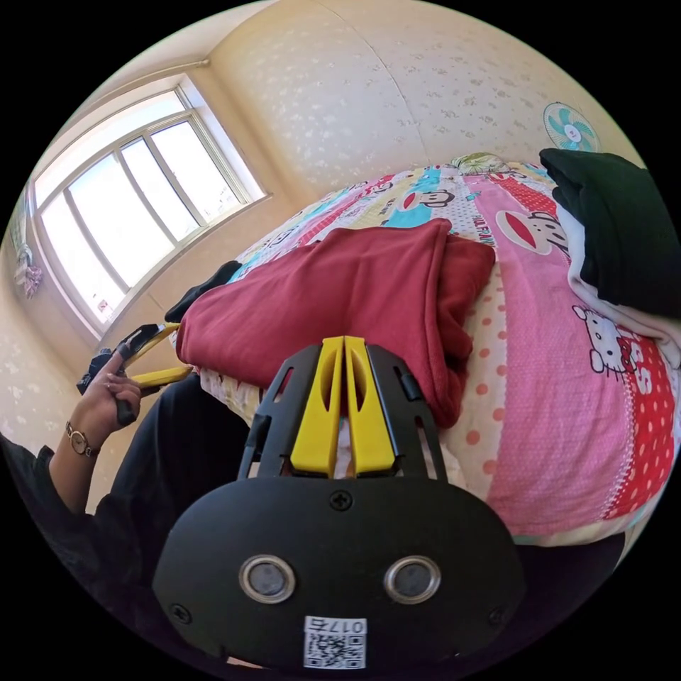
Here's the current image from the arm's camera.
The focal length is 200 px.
**Question:** I'd like the distance from the camera to the surface at (479, 284).
**Answer:** Somewhere near 19 centimeters.

**Question:** Could you check if the surface at (355, 487) is closer to the camera than 7 centimeters? Return a boolean.
**Answer:** True

**Question:** How much farther off is the surface at (197, 440) than the surface at (511, 267)?
**Answer:** Roughly 11 centimeters.

**Question:** From the camera's viewpoint, is the surface at (511, 345) closer in than the surface at (203, 271)? Return a boolean.
**Answer:** True

**Question:** Estimate depth: the surface at (439, 192).
**Answer:** 55 centimeters.

